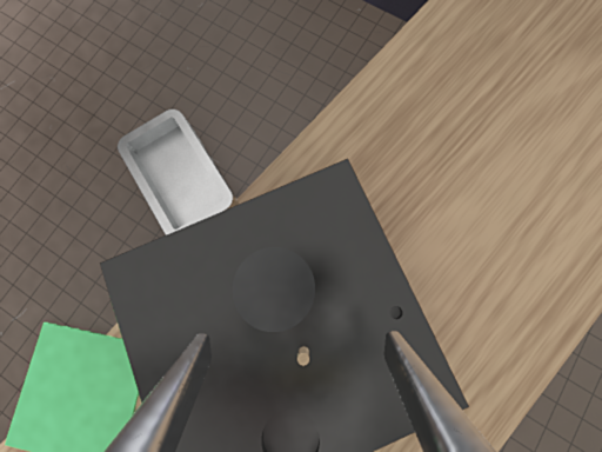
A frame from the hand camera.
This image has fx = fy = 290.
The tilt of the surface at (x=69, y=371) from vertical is 90 degrees.
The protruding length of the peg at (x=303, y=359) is 0.5in.
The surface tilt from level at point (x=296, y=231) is 0 degrees.
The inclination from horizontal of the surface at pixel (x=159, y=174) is 0 degrees.
